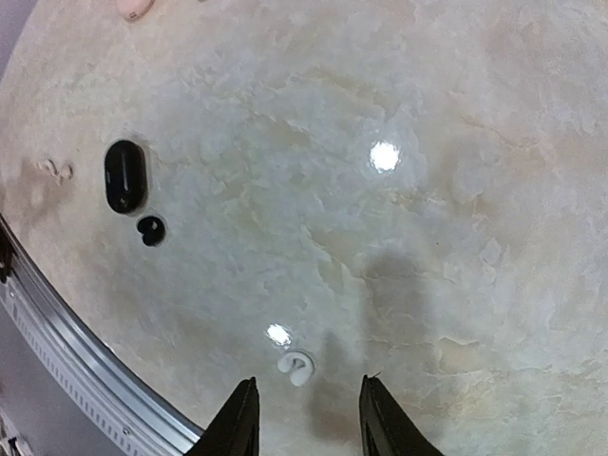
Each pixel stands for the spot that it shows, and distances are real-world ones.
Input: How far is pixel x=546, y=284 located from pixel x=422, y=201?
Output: Straight line: 0.113 m.
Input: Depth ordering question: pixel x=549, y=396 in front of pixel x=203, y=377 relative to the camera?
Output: Yes.
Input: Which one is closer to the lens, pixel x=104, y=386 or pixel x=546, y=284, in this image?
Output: Pixel x=546, y=284 is nearer.
